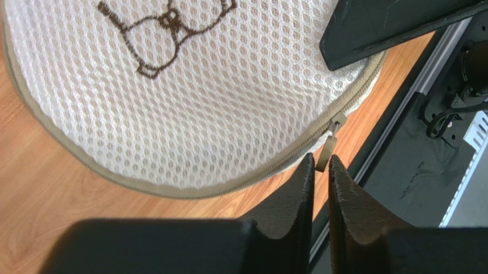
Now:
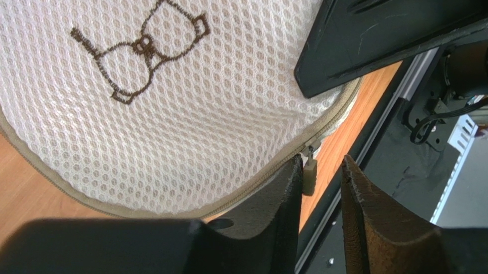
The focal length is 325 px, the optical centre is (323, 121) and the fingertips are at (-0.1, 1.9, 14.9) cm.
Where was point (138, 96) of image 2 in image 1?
[164, 70]
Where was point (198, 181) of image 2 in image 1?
[220, 157]
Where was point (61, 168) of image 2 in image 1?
[84, 143]
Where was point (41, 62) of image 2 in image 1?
[68, 36]
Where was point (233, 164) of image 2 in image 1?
[255, 140]
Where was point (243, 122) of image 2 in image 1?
[267, 97]
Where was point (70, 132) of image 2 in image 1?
[94, 107]
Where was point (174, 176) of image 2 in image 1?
[196, 152]
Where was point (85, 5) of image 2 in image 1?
out of view
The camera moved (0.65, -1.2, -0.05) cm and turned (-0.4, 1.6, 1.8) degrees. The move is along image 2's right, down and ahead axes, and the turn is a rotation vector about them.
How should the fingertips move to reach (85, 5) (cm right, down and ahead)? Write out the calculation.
Same point in image 1: out of view, so can't triangulate
Depth by eye ≈ 13.8 cm
Right of the camera = (x − centre x) × depth / focal length = (85 − 323) × 13.8 / 325 = -10.1 cm
Down from the camera = (y − centre y) × depth / focal length = (5 − 121) × 13.8 / 325 = -4.9 cm
Offset = (right, down, depth) − fingertips = (-10.1, -4.9, 13.8) − (-0.1, 1.9, 14.9) = (-10.0, -6.8, -1.1) cm
Between the fingers? no
